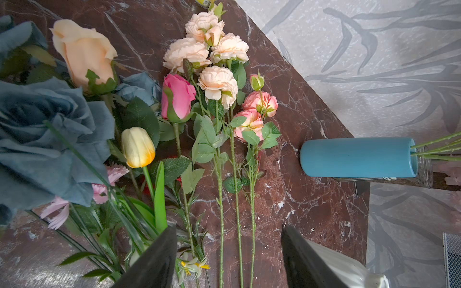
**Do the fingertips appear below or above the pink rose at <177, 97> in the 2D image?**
below

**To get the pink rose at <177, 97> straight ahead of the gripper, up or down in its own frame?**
up

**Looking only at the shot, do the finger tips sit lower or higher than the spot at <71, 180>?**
lower

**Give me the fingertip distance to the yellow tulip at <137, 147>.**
0.139m

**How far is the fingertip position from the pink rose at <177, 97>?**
0.168m

